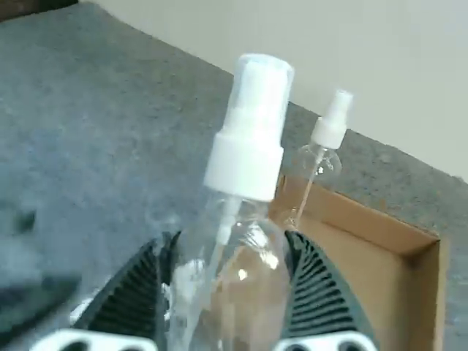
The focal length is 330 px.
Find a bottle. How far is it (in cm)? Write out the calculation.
Pixel: (316, 164)
Opposite edges: (296, 151), (341, 170)
Span in the image = sqrt((341 - 296)**2 + (170 - 151)**2) = 49 px
Physical span ~ 3.9 cm
Distance = focal length * physical span / span in the image = 330 * 3.9 / 49 = 26.3 cm
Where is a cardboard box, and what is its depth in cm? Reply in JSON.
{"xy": [392, 263], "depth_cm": 30.0}
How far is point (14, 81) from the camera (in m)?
0.43
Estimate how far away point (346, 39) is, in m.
0.39
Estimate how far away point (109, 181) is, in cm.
33.6
